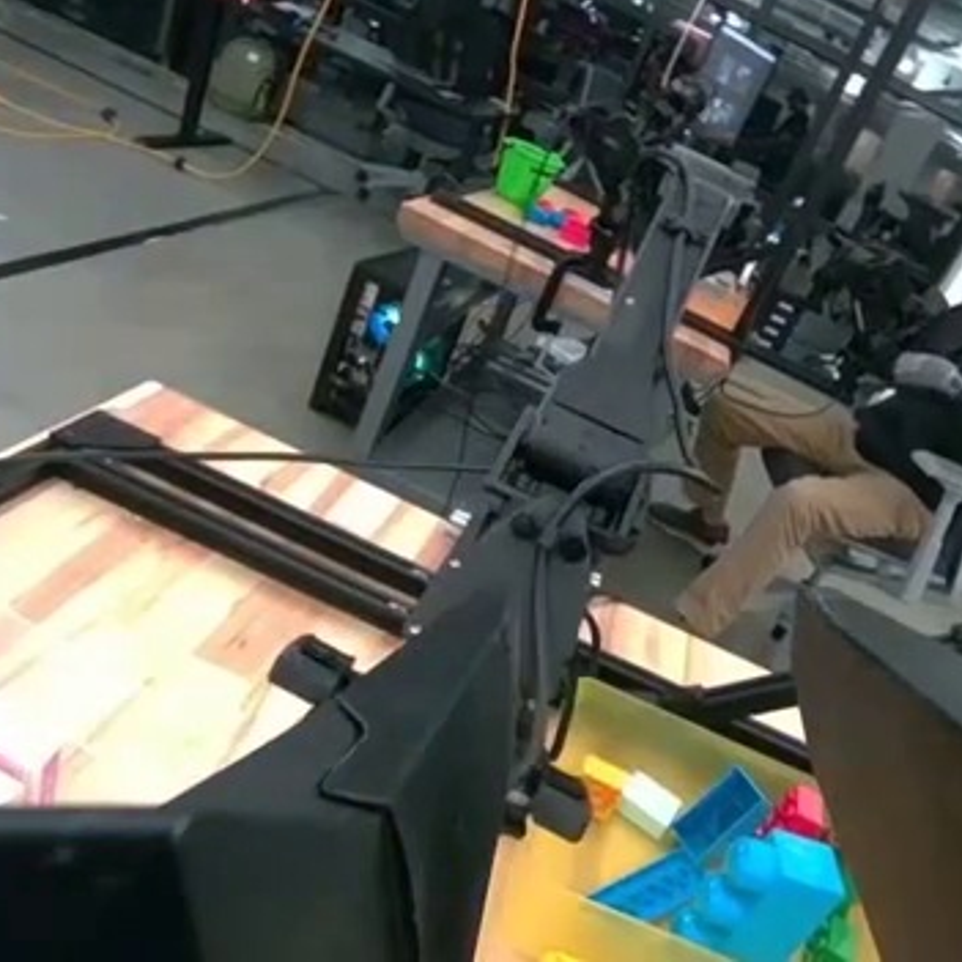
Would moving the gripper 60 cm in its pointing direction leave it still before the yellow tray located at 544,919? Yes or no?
No.
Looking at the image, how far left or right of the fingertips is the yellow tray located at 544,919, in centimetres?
3.3 left
